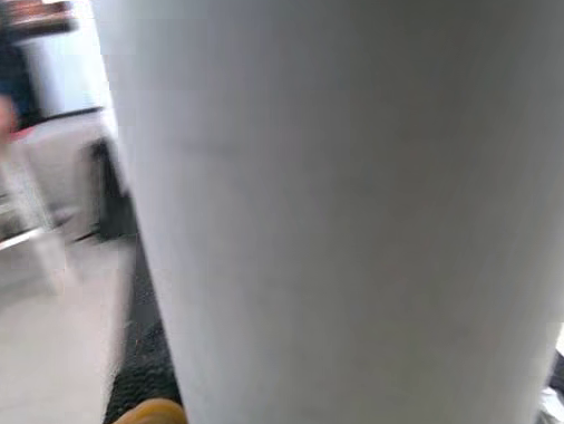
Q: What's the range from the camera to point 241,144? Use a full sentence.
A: The z-distance from the camera to point 241,144 is 4.3 centimeters.
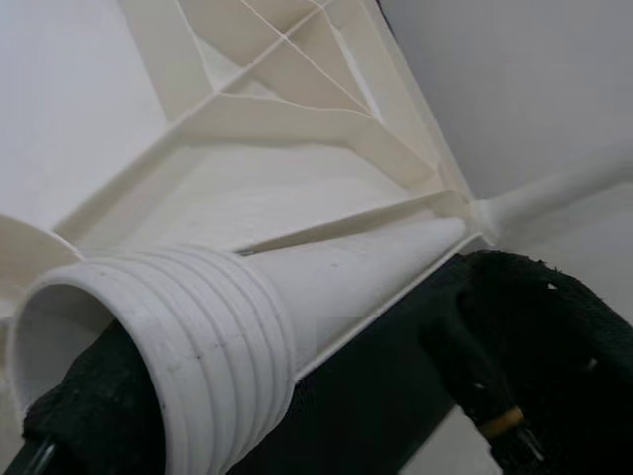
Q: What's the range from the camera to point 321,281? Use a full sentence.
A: The z-distance from the camera to point 321,281 is 10.7 centimeters.
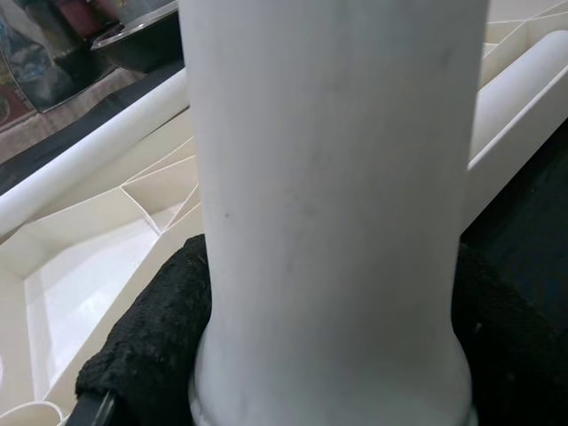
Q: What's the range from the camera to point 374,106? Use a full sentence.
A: The z-distance from the camera to point 374,106 is 5.0 centimeters.
